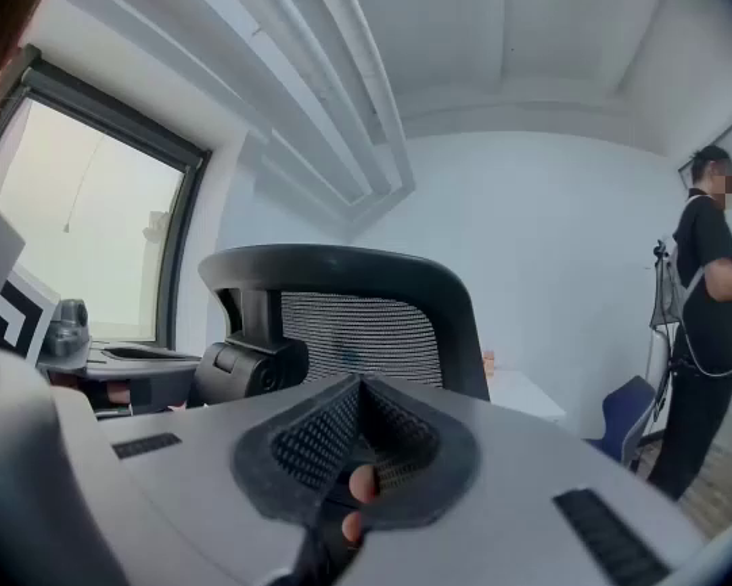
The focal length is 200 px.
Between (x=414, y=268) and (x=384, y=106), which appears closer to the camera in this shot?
(x=414, y=268)

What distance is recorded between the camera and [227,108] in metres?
0.468

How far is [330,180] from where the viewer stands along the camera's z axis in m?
1.241

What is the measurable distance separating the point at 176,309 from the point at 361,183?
4.139 ft

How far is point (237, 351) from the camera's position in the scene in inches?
4.60

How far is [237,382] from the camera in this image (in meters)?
0.104

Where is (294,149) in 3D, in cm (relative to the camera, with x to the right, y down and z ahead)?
(-39.3, -77.9, 92.8)

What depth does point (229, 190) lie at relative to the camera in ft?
1.814

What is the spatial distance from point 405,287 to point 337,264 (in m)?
0.038

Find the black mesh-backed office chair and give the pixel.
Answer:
(355,298)

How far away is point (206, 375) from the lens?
11.2cm

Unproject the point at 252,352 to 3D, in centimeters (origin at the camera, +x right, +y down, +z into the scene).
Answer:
(-7.2, 3.9, 11.8)

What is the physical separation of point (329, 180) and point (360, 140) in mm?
430

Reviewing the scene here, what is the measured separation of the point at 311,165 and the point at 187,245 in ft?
2.755

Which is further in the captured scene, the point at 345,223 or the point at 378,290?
the point at 345,223

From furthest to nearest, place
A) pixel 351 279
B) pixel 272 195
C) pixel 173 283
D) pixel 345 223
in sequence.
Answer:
pixel 345 223, pixel 272 195, pixel 173 283, pixel 351 279

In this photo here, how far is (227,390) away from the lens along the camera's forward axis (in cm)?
10.6

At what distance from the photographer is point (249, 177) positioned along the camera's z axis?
620mm
